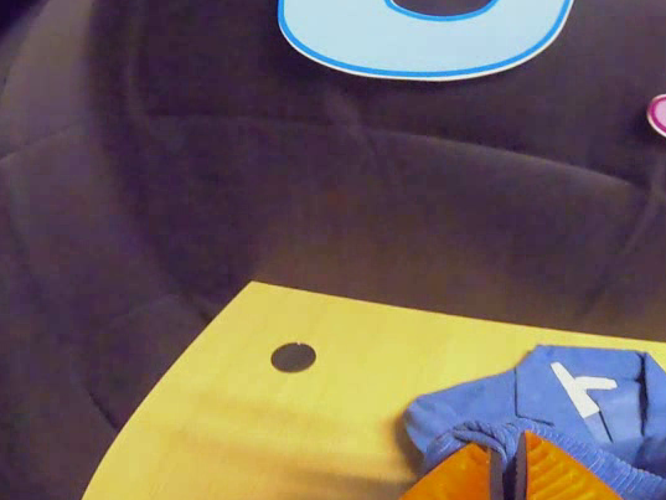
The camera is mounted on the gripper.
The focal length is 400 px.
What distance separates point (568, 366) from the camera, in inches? 15.2 inches.
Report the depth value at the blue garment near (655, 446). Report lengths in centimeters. Roughly 25.2 centimeters.
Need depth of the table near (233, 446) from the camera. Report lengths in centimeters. About 36.7 centimeters.
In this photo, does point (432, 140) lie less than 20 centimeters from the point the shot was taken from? no
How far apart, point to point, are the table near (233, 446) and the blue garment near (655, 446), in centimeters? About 44.6 centimeters, straight-line.
